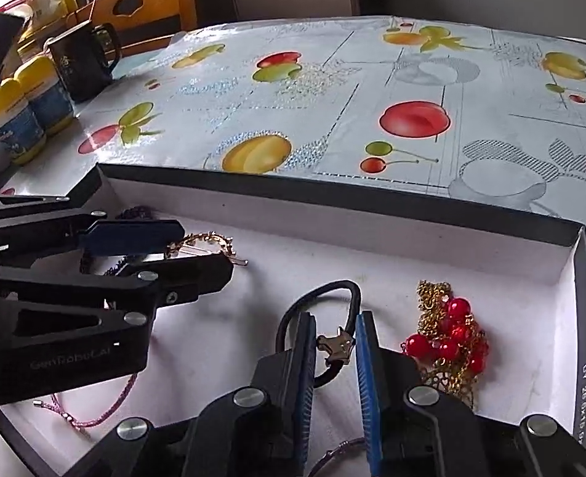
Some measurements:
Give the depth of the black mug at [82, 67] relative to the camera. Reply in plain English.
Its depth is about 18.4in.
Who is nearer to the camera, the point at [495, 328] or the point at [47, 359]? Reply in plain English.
the point at [47, 359]
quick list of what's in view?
A gripper, a shallow box of jewelry and bands, a fruit-print tablecloth, a mug, some yellow-topped containers and part of a chair.
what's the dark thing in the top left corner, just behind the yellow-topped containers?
a black mug
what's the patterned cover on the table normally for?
protecting and decorating the table
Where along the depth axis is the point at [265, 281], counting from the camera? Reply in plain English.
It's 7.3in away.
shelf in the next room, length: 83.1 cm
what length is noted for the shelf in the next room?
83.1 cm
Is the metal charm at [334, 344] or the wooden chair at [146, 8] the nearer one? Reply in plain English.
Closer: the metal charm
